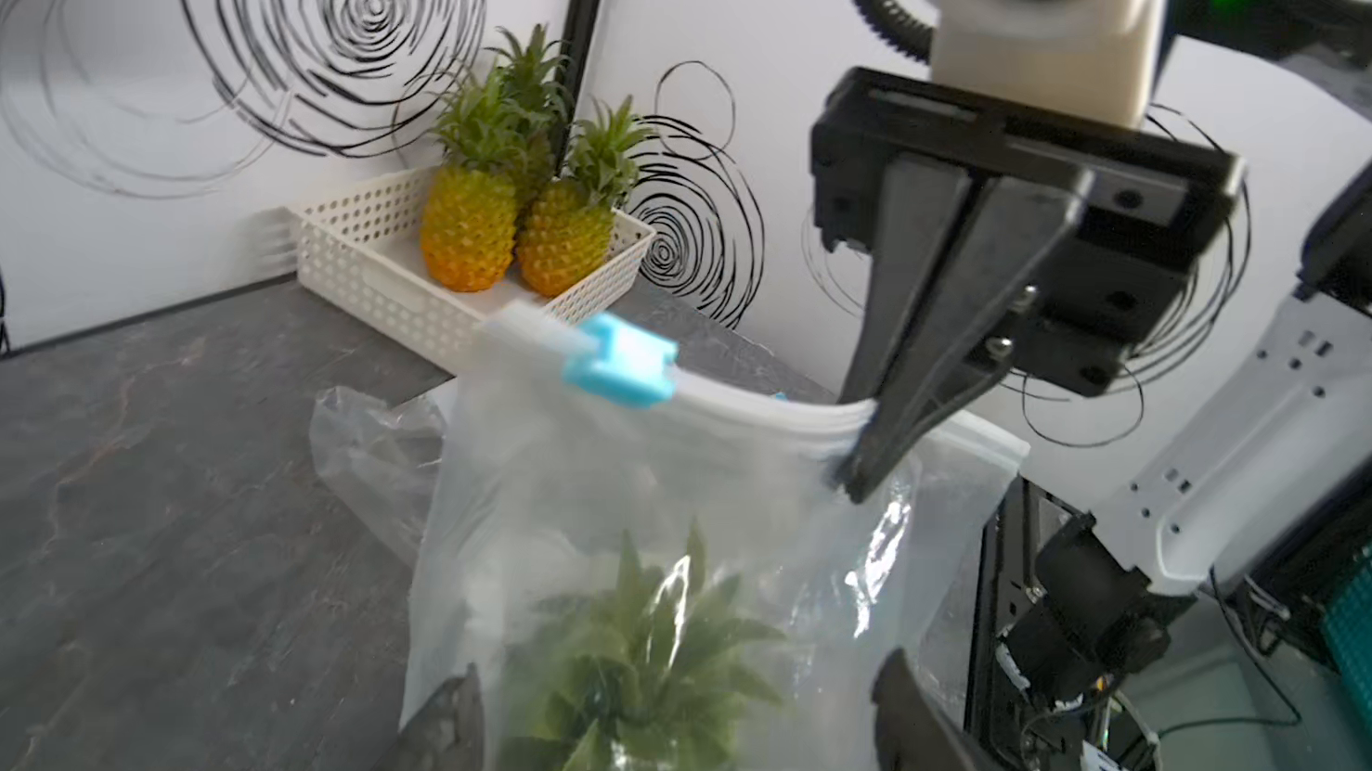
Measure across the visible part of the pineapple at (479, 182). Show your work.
True size ~ 8.1 cm
Opposite edges: (435, 176), (516, 187)
Apparent size = sqrt((516 - 435)**2 + (187 - 176)**2) = 82 px
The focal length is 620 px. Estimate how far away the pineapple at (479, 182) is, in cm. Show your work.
Distance = focal length * true size / apparent size = 620 * 8.1 / 82 = 61.2 cm
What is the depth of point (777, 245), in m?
0.841
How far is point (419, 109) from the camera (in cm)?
71.4
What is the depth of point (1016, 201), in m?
0.149
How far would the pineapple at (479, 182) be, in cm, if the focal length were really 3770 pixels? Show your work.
Distance = focal length * true size / apparent size = 3770 * 8.1 / 82 = 372.4 cm
